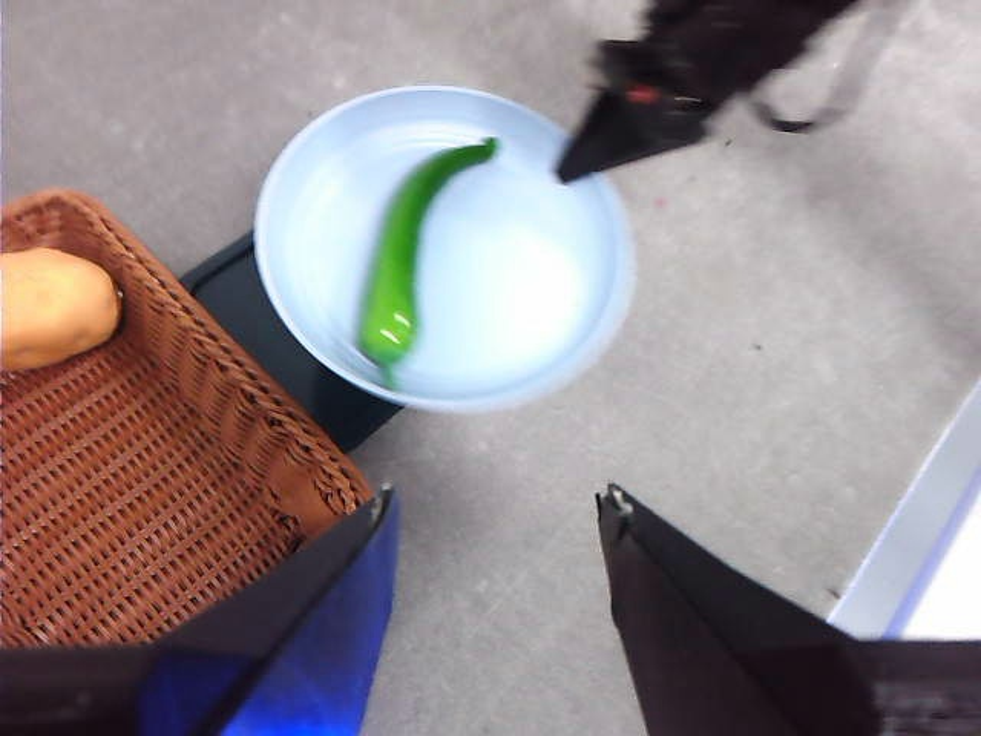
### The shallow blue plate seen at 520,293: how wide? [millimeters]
about 180 mm

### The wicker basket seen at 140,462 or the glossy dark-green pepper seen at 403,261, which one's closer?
the glossy dark-green pepper

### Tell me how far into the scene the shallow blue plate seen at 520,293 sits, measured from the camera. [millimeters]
about 349 mm

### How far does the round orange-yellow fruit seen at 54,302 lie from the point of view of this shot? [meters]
about 0.381 m

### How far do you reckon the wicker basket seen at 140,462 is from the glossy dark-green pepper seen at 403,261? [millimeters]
about 200 mm

